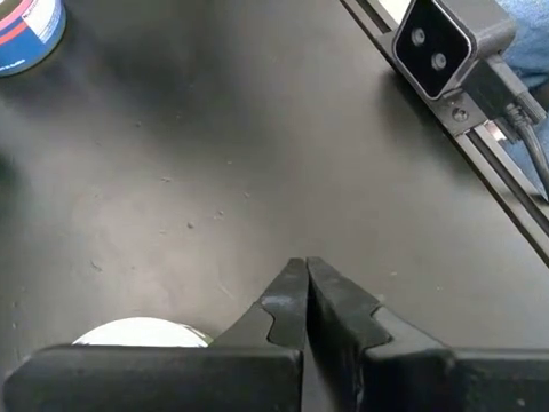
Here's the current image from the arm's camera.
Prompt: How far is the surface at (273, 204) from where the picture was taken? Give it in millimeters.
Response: 203 mm.

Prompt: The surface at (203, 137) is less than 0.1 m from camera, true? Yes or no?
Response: No.

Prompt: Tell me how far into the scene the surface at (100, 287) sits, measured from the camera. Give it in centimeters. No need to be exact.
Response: 19 cm.

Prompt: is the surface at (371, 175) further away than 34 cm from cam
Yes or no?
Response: No.

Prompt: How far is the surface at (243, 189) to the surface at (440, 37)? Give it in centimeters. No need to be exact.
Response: 13 cm.

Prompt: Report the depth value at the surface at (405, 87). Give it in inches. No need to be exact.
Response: 9 in.

